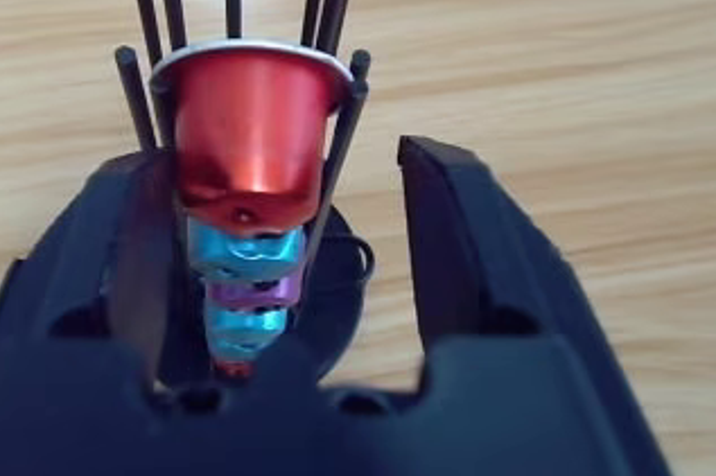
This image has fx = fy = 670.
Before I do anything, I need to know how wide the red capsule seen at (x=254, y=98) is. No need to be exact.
2 cm
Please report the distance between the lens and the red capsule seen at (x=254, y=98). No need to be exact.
10 cm
